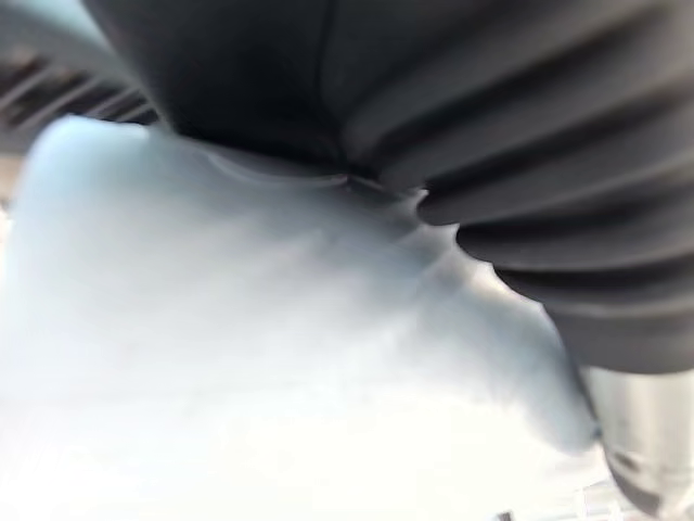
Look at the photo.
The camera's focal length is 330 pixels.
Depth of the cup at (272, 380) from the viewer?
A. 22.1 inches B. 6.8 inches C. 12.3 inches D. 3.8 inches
D
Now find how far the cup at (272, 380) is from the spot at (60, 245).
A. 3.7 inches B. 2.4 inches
B
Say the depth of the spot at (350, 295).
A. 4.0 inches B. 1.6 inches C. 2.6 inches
A
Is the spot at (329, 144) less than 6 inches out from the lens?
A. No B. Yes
B
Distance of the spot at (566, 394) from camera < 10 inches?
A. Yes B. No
A
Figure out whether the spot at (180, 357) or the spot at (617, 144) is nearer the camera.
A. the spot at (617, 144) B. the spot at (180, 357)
A
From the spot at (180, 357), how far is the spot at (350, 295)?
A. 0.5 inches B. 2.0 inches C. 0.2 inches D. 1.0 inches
B
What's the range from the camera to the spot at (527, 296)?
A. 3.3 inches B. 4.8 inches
A
